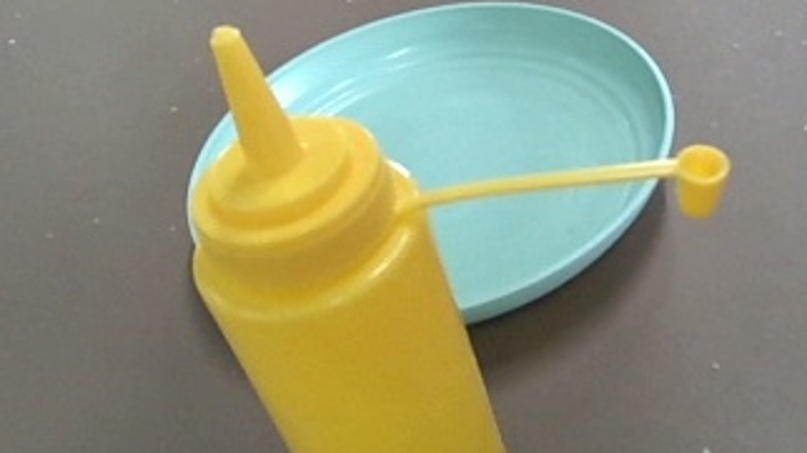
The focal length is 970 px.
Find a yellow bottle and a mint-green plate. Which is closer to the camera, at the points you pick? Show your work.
Yellow bottle: at (317, 264), depth ≈ 17.3 cm
Mint-green plate: at (467, 88), depth ≈ 44.5 cm
Comparison: 17.3 < 44.5
Closer: yellow bottle
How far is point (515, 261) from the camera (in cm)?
34.8
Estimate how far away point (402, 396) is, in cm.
19.5
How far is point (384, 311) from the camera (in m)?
0.182
